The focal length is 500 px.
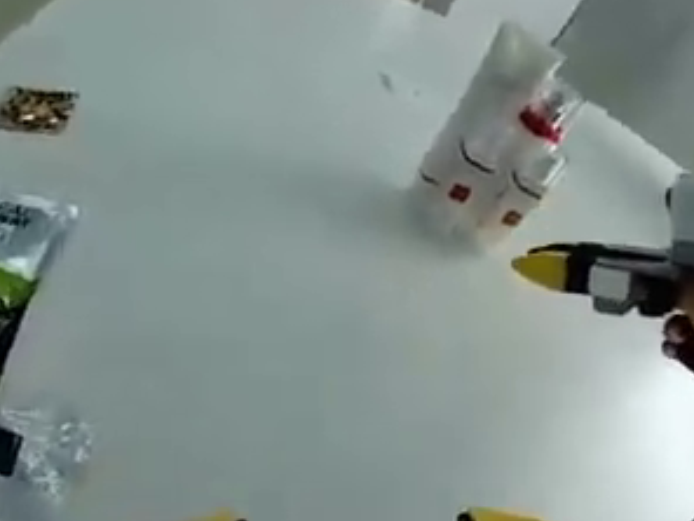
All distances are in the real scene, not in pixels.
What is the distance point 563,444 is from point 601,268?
132mm

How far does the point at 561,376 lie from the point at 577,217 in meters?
0.308

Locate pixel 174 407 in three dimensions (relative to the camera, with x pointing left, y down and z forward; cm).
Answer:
(8.6, 7.2, 22.8)

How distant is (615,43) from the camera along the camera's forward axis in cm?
275.6

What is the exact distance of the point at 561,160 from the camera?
37.4cm

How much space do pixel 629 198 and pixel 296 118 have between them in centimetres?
67.4

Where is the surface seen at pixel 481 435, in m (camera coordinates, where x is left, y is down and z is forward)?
(-0.088, 0.112, 0.298)

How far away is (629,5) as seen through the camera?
265.1 cm

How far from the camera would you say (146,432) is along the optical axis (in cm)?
21.2

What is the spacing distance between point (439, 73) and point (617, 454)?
0.610 metres

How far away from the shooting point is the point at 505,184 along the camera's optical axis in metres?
0.383

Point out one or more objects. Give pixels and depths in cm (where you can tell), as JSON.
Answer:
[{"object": "clear bag", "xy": [31, 458]}, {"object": "bottles", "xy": [500, 134], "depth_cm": 36.6}]

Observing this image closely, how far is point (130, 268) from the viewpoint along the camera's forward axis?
0.883 feet

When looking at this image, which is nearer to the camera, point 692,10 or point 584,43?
point 692,10

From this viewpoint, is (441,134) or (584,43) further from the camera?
(584,43)

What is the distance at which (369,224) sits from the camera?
393 millimetres

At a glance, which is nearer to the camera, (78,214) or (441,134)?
(78,214)

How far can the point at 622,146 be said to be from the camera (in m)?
1.084
